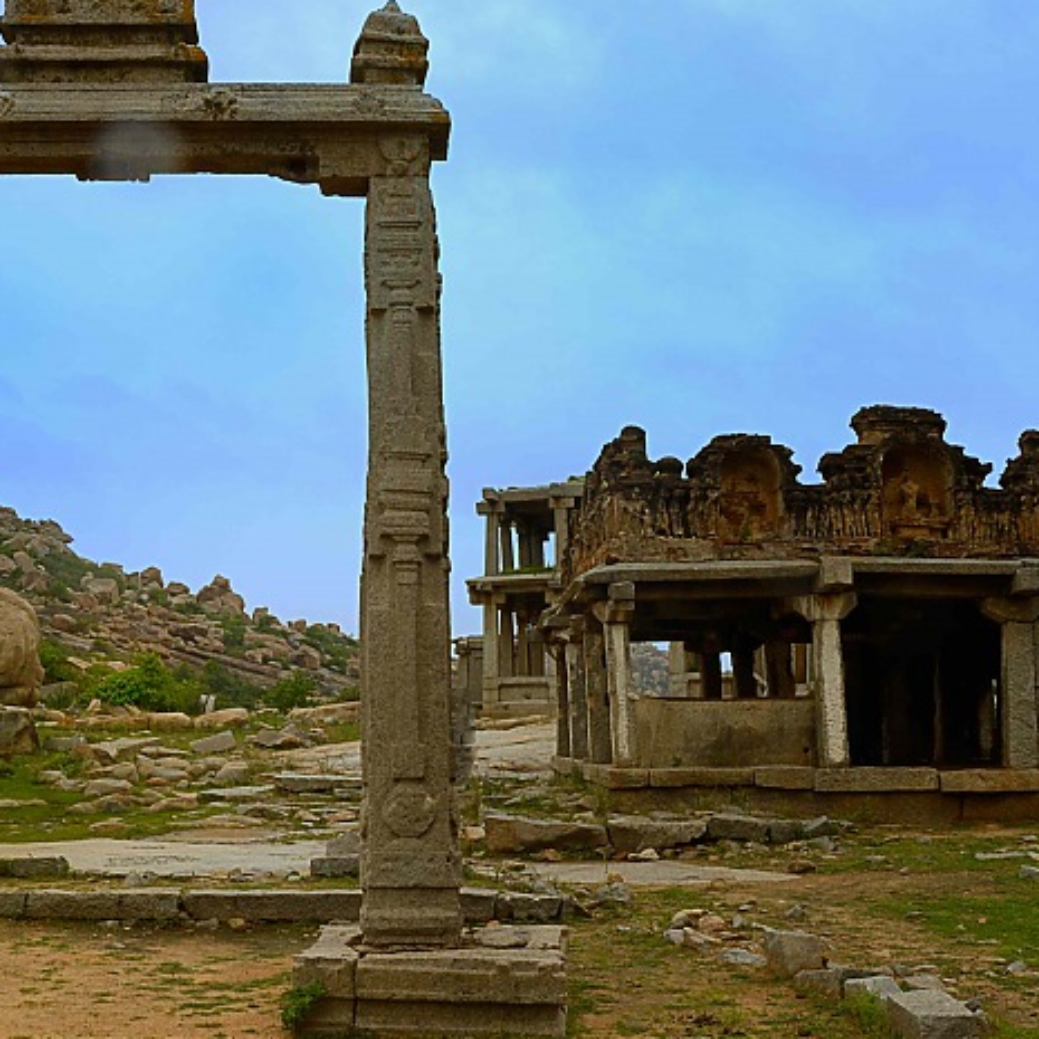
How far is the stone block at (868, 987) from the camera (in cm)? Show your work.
Endpoints: (842, 989), (902, 989)
True span ≈ 28.2 cm
Span in the image = 902 - 842 = 60 px
Focal length ≈ 1440 px
Distance = focal length * true span / span in the image = 1440 * 28.2 / 60 = 676.8 cm
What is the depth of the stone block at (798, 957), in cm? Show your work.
Endpoints: (762, 953), (825, 953)
True span ≈ 33.6 cm
Span in the image = 825 - 762 = 63 px
Distance = focal length * true span / span in the image = 1440 * 33.6 / 63 = 768.0 cm
